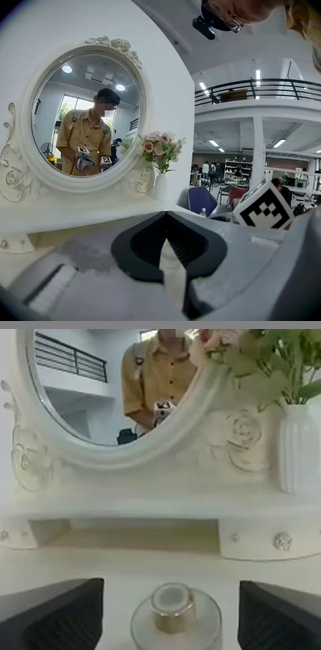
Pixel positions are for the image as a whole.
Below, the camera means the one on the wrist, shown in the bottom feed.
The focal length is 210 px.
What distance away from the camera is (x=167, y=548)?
0.359 meters

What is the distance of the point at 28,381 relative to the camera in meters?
0.426

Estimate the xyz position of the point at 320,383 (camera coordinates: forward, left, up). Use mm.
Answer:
(213, -212, 140)

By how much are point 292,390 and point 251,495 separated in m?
0.162

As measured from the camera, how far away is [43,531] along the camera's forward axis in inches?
16.69

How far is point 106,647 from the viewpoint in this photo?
190 mm

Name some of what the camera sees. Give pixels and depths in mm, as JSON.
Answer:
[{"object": "small drawer shelf", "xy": [166, 529], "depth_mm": 423}]

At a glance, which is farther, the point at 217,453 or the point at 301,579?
the point at 217,453

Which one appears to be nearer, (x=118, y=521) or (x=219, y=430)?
(x=219, y=430)

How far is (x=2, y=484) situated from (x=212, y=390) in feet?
1.986

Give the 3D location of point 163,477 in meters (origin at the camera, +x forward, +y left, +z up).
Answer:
(0.401, -0.007, 0.023)

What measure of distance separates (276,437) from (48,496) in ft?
1.690

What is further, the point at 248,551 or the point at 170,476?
the point at 170,476

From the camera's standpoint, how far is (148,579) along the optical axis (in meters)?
0.294

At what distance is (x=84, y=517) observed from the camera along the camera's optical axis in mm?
339

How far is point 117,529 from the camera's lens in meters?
0.458

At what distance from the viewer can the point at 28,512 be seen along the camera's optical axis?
14.63 inches

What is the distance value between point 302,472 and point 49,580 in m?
0.424
